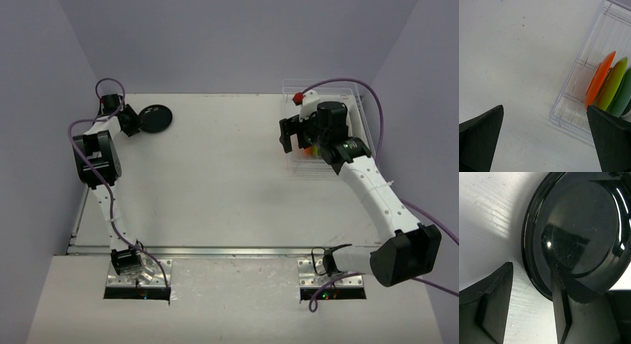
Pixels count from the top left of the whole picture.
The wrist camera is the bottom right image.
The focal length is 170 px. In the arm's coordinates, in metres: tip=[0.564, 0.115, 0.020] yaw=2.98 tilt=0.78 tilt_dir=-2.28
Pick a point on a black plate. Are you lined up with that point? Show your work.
Black plate: pixel (588, 215)
Going straight down, the gripper lands at: (530, 265)
Error right in the picture ≈ 0.067 m
Error up in the picture ≈ 0.041 m
Picture right, in the arm's axes = (cos(yaw), sin(yaw)) = (cos(2.98), sin(2.98)) = (-0.987, 0.161)
Picture up, in the arm's axes = (-sin(yaw), cos(yaw)) = (-0.161, -0.987)
Move = error right × picture right + error up × picture up = 0.067 × (-0.987, 0.161) + 0.041 × (-0.161, -0.987) = (-0.073, -0.030) m
Goal = tip + move = (0.564, 0.115) + (-0.073, -0.030) = (0.491, 0.085) m
Distance to move = √((-0.073)² + (-0.030)²) = 0.079 m
Lined up (within 0.02 m)? 0.079 ≥ 0.02, so no
